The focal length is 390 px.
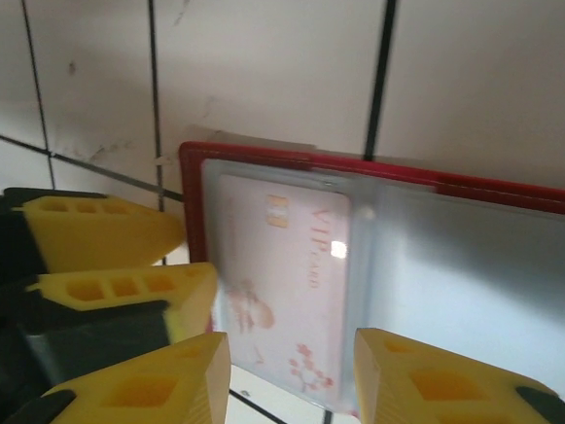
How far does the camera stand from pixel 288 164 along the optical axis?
0.136 meters

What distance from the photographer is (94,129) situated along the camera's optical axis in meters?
0.199

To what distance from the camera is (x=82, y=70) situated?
0.626 feet

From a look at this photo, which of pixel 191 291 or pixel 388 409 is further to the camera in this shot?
pixel 191 291

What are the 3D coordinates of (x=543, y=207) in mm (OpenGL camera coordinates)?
(68, 1, -99)

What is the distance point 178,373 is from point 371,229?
0.243 feet

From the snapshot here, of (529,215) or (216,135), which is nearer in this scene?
(529,215)

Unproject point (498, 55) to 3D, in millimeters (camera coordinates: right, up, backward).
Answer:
(55, 40, -96)

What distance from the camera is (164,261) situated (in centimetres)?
19.8

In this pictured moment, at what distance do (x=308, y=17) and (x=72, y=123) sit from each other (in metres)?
0.152

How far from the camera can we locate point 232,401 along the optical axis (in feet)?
0.669

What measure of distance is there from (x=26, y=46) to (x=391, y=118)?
0.689ft

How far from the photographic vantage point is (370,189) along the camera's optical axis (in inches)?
4.69

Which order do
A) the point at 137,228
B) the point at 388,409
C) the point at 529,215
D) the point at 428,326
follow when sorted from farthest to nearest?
the point at 137,228 → the point at 428,326 → the point at 529,215 → the point at 388,409

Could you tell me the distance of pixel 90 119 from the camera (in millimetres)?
198

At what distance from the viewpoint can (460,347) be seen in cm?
12.0

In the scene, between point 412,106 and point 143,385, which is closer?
point 143,385

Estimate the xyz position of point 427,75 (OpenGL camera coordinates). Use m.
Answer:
(0.041, 0.038, -0.107)

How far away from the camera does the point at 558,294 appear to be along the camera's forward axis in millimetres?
101

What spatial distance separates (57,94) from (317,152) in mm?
161

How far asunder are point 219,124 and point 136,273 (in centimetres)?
6.5

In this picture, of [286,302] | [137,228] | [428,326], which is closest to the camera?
[428,326]

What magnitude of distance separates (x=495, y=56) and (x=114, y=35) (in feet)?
0.508
